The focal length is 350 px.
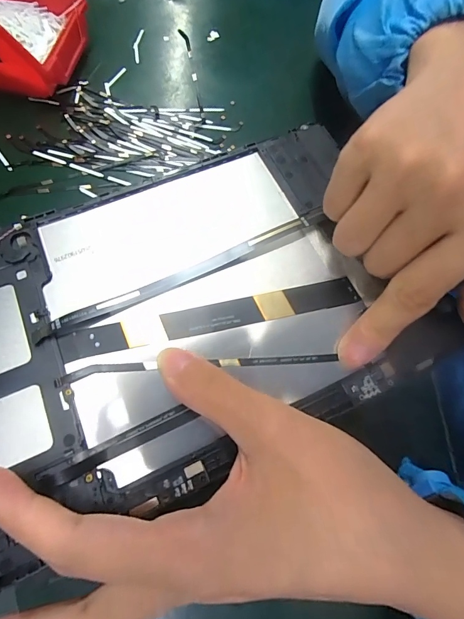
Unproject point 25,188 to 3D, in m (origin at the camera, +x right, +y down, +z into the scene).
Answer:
(-0.171, -0.100, 0.267)

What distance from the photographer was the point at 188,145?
0.967ft

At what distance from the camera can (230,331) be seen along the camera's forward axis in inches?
6.66

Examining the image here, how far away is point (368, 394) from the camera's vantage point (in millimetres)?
166

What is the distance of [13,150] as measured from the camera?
27.7cm

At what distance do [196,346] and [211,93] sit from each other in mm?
275

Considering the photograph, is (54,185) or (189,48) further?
(189,48)

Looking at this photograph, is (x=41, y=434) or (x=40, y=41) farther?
(x=40, y=41)

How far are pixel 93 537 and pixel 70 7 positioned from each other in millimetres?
406

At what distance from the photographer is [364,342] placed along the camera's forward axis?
0.542ft

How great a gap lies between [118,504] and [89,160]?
0.26m

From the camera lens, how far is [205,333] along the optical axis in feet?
0.55

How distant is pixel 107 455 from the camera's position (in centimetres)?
14.5

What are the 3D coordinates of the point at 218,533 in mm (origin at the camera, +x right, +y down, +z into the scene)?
(-5, 67, 114)

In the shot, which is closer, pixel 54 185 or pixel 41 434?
pixel 41 434

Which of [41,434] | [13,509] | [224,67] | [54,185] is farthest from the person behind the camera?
[224,67]

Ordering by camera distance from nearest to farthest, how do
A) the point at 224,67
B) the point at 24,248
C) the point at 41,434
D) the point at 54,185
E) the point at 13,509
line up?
the point at 13,509, the point at 41,434, the point at 24,248, the point at 54,185, the point at 224,67

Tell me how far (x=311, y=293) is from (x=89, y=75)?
0.31 m

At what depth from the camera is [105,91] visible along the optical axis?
312 millimetres

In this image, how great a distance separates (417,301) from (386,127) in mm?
72

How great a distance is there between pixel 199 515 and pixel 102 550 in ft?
0.10

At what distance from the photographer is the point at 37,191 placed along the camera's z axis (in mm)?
267

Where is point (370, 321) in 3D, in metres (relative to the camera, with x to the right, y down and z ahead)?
(0.060, 0.004, 0.164)
